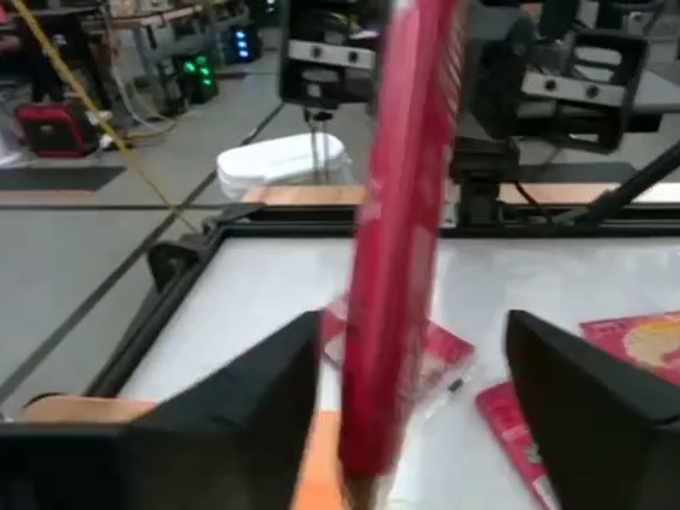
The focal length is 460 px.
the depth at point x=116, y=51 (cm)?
450.1

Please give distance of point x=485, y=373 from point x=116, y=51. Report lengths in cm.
508.7

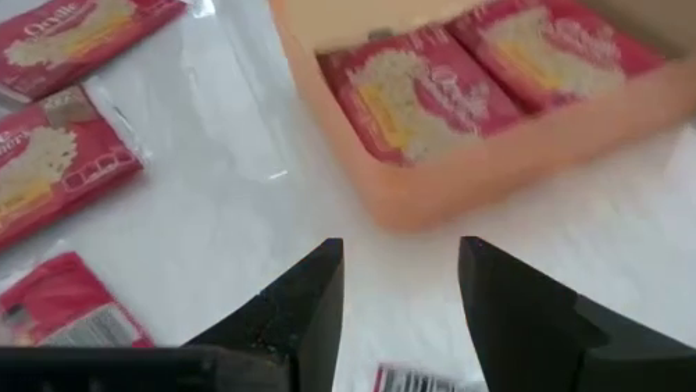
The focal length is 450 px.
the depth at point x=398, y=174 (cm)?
19.7

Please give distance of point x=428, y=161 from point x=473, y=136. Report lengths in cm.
8.4

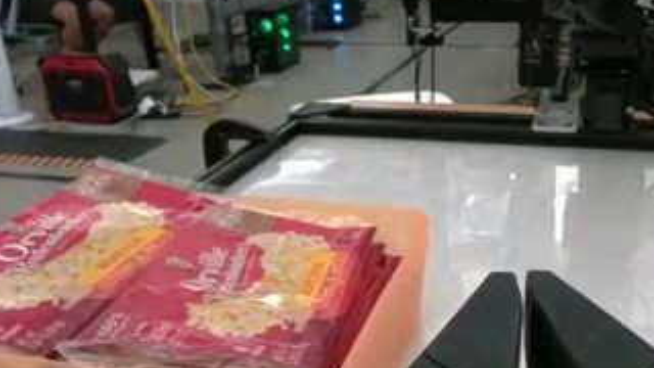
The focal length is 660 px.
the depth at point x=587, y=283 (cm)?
43.7

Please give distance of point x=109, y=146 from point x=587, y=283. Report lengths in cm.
366.4

